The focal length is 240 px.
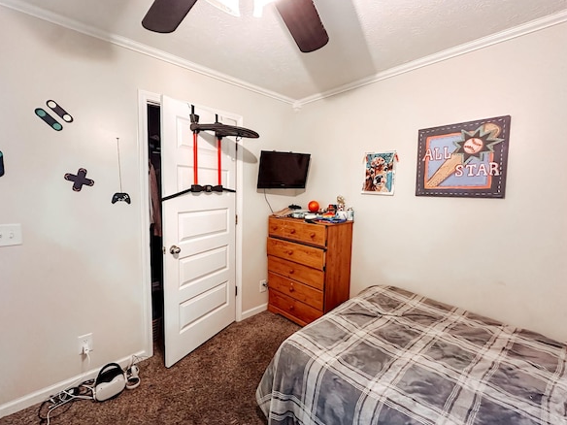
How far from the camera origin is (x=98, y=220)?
1629 mm

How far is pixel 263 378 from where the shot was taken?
141 cm

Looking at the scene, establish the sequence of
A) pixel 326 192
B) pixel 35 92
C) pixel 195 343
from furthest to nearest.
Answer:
pixel 326 192
pixel 195 343
pixel 35 92

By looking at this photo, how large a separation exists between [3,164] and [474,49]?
10.1ft

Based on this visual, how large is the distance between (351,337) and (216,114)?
6.58ft

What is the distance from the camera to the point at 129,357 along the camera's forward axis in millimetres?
1853

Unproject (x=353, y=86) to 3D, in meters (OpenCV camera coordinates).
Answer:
(0.67, -1.23, 2.35)

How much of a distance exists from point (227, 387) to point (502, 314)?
6.47ft

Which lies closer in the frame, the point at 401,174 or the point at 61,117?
the point at 61,117

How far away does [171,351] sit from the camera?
1.86 m

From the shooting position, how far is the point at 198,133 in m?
1.96

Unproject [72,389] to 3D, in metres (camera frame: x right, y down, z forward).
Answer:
(-1.43, 1.19, 1.59)

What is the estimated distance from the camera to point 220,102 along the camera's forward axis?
2196 mm

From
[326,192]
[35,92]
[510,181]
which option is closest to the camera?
[35,92]

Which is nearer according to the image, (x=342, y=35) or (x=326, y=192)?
(x=342, y=35)

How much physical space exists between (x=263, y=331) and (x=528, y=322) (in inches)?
78.1

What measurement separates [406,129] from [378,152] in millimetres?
285

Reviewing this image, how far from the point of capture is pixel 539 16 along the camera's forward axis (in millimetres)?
1468

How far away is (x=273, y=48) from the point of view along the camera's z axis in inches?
68.1

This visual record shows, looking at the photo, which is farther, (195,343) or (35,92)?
(195,343)

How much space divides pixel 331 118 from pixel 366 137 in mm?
463

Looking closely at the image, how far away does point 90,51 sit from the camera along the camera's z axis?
1513 millimetres

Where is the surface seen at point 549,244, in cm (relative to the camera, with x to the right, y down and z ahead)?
(163, 19, 157)
